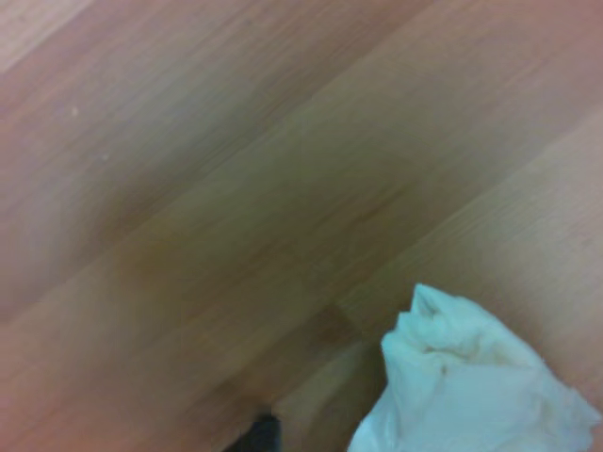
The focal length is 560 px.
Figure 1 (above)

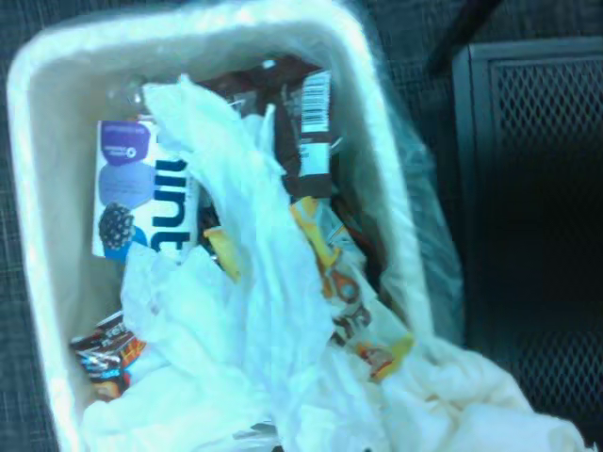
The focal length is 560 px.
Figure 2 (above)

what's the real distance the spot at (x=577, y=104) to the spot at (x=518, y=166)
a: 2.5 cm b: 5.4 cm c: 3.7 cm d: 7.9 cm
d
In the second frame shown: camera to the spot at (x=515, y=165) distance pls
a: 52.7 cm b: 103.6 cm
a
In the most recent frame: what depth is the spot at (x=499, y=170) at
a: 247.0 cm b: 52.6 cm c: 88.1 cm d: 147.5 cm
b
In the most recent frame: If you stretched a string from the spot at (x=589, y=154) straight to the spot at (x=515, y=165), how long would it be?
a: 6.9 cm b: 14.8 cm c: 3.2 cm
a
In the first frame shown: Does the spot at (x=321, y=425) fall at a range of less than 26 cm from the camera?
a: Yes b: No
a
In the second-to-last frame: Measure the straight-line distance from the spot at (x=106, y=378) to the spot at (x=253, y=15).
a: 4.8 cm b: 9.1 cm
b
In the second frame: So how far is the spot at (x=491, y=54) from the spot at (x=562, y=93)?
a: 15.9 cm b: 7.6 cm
b
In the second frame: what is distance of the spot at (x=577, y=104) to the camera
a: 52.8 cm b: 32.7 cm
a
